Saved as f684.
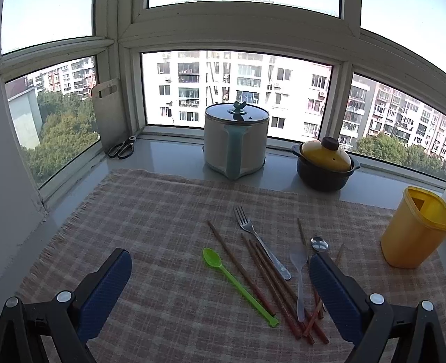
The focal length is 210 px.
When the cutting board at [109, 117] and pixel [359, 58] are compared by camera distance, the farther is the cutting board at [109, 117].
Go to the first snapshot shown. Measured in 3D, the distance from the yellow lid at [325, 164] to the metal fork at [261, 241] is 25.2 cm.
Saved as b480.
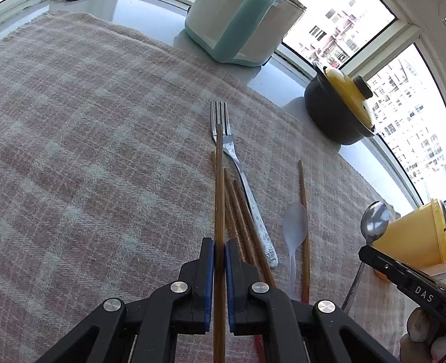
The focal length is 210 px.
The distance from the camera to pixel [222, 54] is 25.7 cm.
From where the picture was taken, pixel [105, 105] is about 17.5 cm away.
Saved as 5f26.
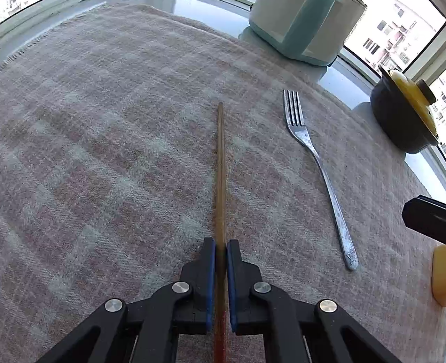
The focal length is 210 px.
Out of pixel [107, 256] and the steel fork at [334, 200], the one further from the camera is the steel fork at [334, 200].
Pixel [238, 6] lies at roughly 36.3 cm from the camera.
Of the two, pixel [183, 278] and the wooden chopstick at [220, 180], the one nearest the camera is pixel [183, 278].
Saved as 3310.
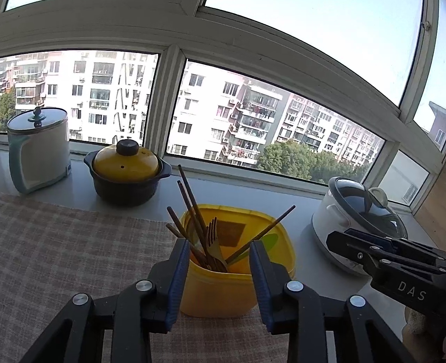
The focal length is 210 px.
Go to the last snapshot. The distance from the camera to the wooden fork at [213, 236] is 26.8 cm.
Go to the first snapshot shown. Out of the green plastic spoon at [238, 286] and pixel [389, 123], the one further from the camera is pixel [389, 123].
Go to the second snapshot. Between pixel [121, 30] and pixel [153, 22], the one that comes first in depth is pixel [121, 30].
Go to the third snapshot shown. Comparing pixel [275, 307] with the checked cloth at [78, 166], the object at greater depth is the checked cloth at [78, 166].
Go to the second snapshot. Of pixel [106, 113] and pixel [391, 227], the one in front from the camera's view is pixel [106, 113].
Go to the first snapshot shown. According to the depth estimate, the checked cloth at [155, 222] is 40.9 cm from the camera.
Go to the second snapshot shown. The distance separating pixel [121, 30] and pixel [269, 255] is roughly 35.4 cm.
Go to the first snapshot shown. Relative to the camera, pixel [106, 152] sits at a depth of 62.9 cm.
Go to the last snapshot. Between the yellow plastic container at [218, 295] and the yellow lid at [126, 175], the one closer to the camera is the yellow plastic container.
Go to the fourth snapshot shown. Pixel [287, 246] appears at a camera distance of 26.2 cm.
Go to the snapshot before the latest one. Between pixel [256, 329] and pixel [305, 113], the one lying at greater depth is pixel [305, 113].
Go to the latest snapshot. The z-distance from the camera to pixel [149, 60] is 46.5 cm.
